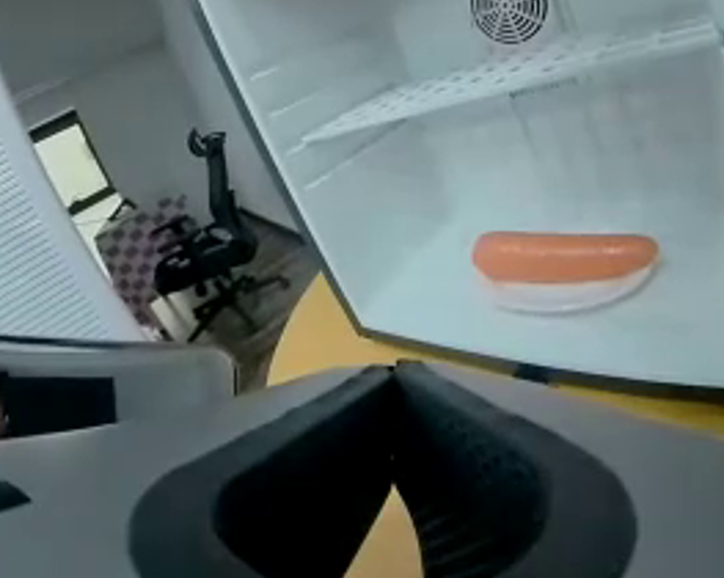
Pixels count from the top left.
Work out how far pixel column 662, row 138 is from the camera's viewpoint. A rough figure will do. 32cm.
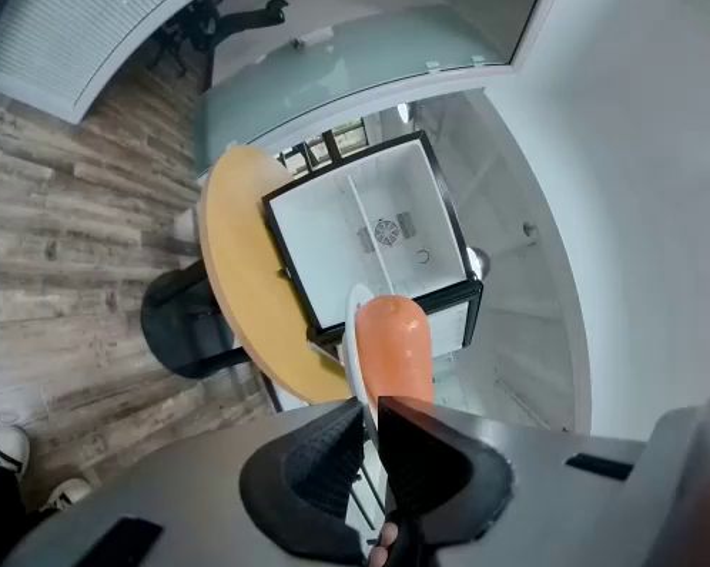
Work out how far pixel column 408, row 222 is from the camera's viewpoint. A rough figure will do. 72cm.
